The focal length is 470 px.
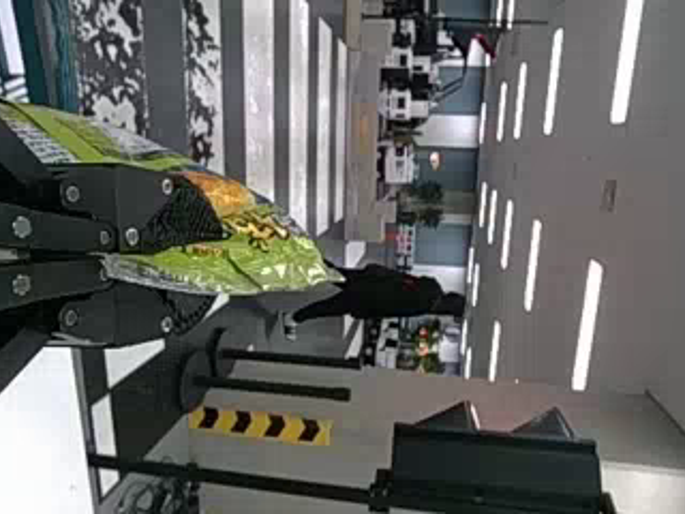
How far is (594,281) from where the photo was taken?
3869mm

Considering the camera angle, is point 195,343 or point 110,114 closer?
point 110,114

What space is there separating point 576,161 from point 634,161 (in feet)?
4.670

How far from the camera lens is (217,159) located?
2753mm

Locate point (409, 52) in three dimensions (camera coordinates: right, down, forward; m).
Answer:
(1.261, -3.813, 8.547)

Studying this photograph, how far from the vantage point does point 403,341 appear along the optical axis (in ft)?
35.936

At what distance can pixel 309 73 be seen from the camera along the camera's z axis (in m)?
4.421

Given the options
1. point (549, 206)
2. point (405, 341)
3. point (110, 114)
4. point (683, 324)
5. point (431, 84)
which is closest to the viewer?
point (110, 114)

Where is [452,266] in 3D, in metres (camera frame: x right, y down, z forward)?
(3.469, 0.303, 14.425)

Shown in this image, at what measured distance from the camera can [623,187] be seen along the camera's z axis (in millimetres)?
3444

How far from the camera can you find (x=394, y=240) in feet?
46.584

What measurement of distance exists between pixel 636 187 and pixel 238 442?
3163mm

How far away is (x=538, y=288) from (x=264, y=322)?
3.796 m

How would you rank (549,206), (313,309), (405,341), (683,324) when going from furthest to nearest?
1. (405,341)
2. (549,206)
3. (313,309)
4. (683,324)

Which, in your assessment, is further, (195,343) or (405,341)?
(405,341)

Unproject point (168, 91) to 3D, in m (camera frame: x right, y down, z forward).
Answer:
(-0.816, -0.780, 2.215)

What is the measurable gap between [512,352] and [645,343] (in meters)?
4.347

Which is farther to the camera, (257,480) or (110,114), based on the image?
(110,114)

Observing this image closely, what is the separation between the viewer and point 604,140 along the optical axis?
3922 millimetres

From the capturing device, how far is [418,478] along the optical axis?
1635mm

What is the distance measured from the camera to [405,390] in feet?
9.606

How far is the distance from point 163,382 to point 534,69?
7025 millimetres

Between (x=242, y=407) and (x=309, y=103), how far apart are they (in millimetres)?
2972
